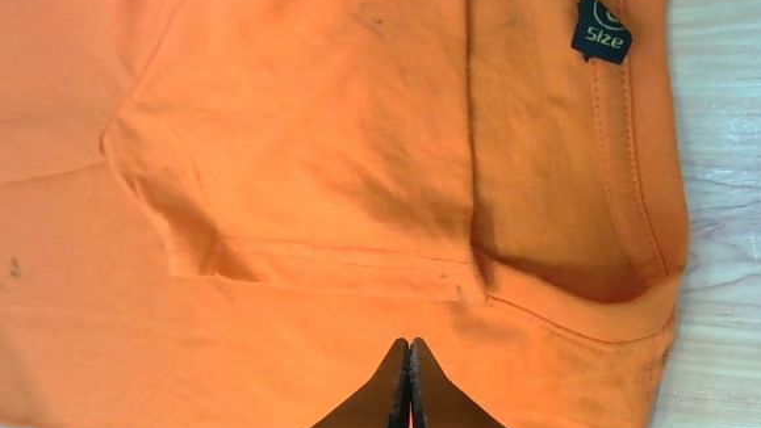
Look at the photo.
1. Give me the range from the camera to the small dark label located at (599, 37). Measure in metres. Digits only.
0.141
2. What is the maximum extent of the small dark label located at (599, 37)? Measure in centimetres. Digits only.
1.7
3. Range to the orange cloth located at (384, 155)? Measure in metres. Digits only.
0.189
